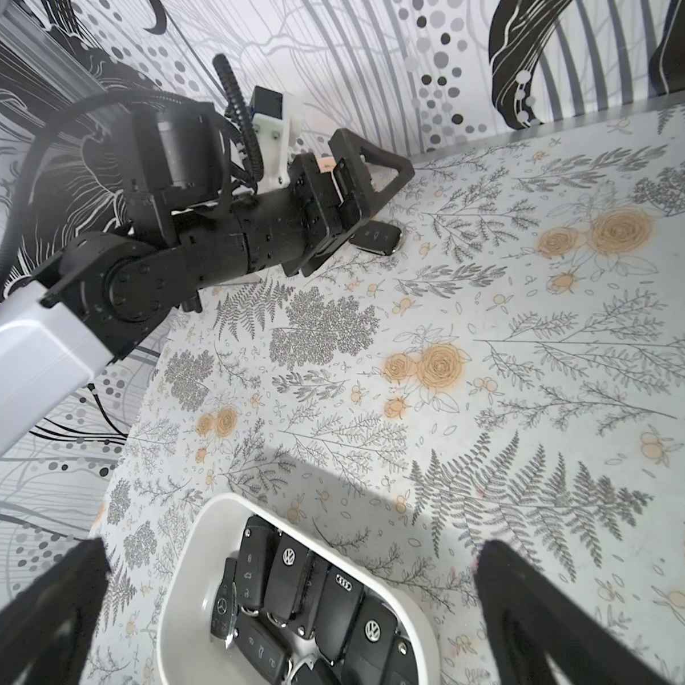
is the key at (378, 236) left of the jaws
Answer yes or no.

no

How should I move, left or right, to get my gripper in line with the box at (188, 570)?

Left for the box at (188, 570).

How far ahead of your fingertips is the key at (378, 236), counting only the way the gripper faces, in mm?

The key at (378, 236): 389 mm.

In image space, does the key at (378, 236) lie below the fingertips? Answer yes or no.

No.

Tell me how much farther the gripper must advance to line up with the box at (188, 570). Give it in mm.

191 mm from the fingertips.

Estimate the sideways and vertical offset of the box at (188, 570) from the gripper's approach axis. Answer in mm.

You'd move 107 mm to the left and 282 mm down.

